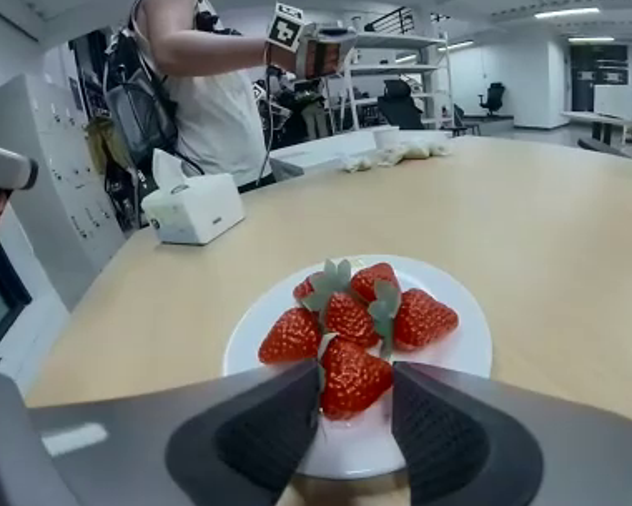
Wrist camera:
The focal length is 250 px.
* **distance camera to the plate at pixel (469, 350) (centimeters):** 10.4
* **depth of the strawberry at pixel (353, 381) (centimeters):** 9.9
* **depth reading for pixel (423, 393) (centimeters):** 7.3
* **measured distance the plate at pixel (469, 350) to the strawberry at pixel (353, 381) (centimeters):** 5.9
* **pixel (310, 350) distance from viewpoint (centimeters):** 12.0
* **pixel (343, 145) distance from viewpoint (centimeters):** 90.0
* **distance between pixel (310, 350) and pixel (135, 158) (centimeters):** 72.0
* **spatial distance pixel (343, 145) to pixel (423, 393) (centimeters):** 94.6
